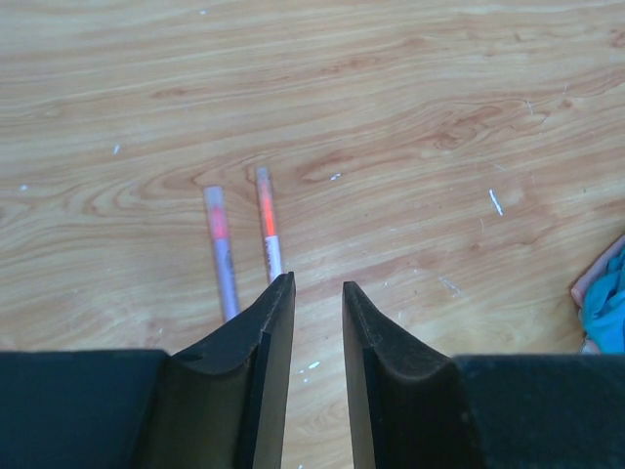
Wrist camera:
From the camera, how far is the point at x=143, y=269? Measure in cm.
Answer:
The camera sees the point at x=143, y=269 at a depth of 27.4cm.
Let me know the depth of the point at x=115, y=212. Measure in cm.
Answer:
Measured from the camera, the point at x=115, y=212 is 27.2cm away.
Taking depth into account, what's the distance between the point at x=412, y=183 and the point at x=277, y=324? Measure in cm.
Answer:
Between the point at x=412, y=183 and the point at x=277, y=324, the distance is 25.9cm.
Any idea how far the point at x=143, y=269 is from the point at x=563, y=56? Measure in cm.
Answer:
As the crow flies, the point at x=143, y=269 to the point at x=563, y=56 is 44.2cm.
